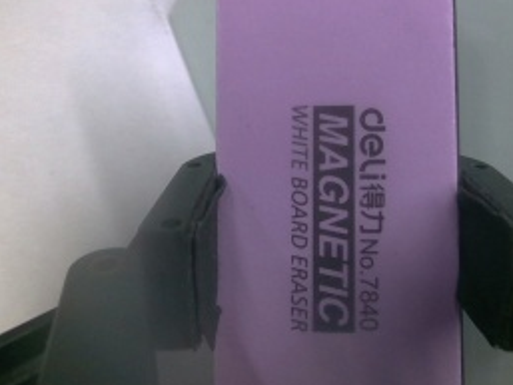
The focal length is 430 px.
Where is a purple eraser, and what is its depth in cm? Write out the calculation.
Position in the image: (338, 150)
Edges: (226, 175), (456, 175)
Size in the image = 456 - 226 = 230 px
Physical size ≈ 4.4 cm
Depth = focal length · physical size / size in the image = 430 · 4.4 / 230 = 8.2 cm
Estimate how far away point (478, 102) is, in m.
0.106
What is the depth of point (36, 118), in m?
0.133
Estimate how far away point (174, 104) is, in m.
0.159
